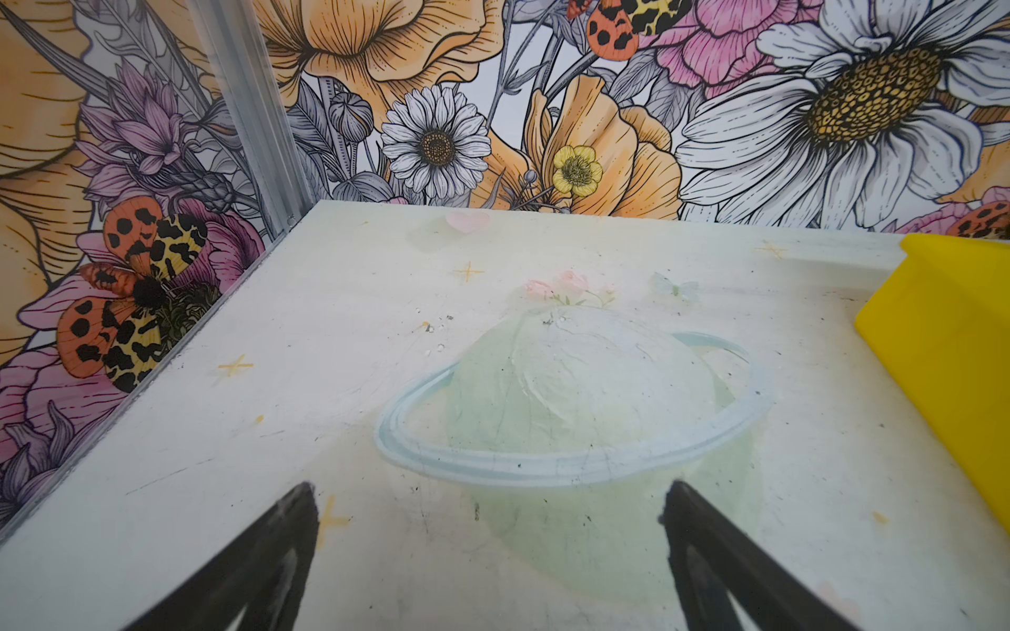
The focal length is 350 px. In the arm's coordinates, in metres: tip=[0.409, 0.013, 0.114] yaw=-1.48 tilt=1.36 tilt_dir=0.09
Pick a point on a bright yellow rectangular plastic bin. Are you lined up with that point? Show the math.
Bright yellow rectangular plastic bin: at (910, 325)
Spot straight below the gripper: (488, 619)
Gap right in the image ≈ 0.300 m
Gap up in the image ≈ 0.142 m
Image right, in the arm's axes = (cos(yaw), sin(yaw)) = (cos(-1.48), sin(-1.48)) = (0.091, -0.996)
Image up, in the arm's axes = (-sin(yaw), cos(yaw)) = (0.996, 0.091)
Move = gap right · image right + gap up · image up = 0.300 · (0.091, -0.996) + 0.142 · (0.996, 0.091) = (0.169, -0.286) m
New position = tip + move = (0.409, 0.013) + (0.169, -0.286) = (0.578, -0.273) m
Distance to move = √(0.169² + (-0.286)²) = 0.332 m
Lined up (within 0.02 m)? 0.332 ≥ 0.02, so no
